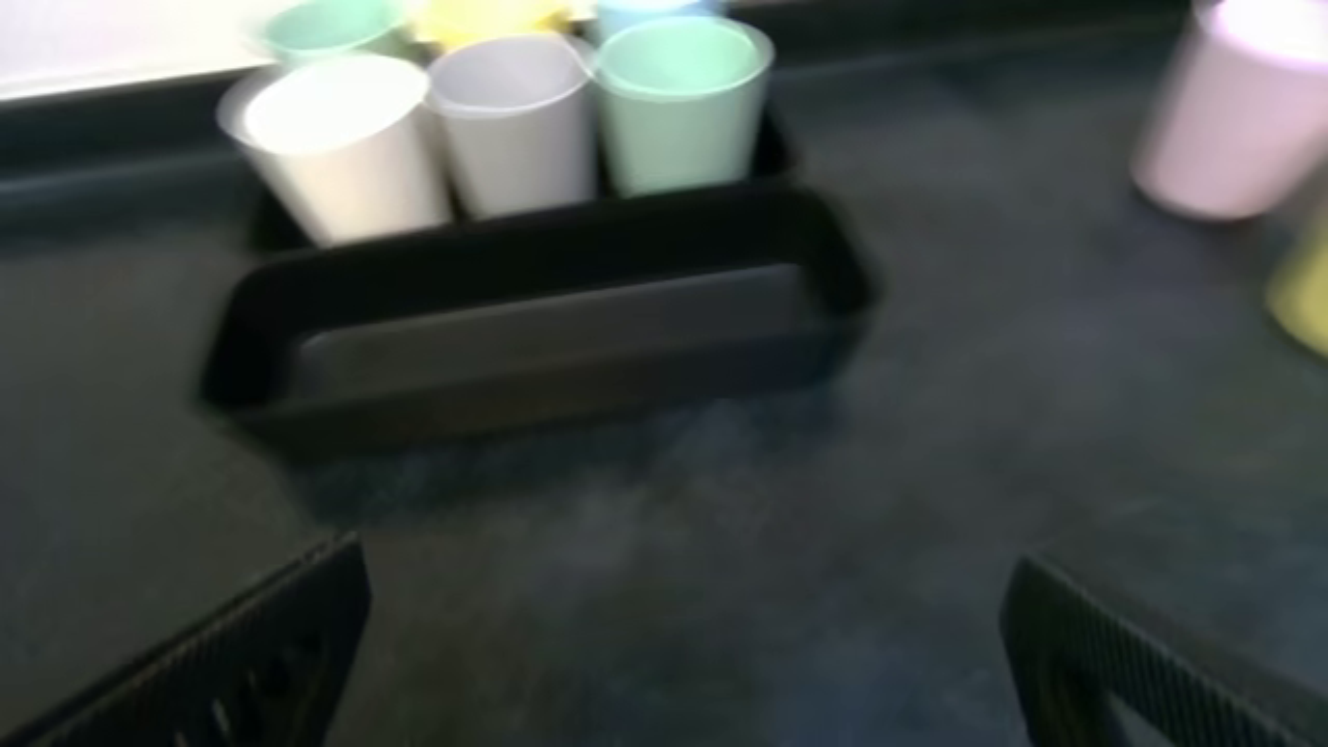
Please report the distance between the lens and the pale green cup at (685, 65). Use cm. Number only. 32.1
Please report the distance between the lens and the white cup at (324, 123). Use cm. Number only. 30.5
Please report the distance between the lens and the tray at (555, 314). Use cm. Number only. 31.6
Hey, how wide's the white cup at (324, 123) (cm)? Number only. 7.1
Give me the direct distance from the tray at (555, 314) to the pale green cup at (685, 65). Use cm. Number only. 13.5
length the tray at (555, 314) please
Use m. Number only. 0.261
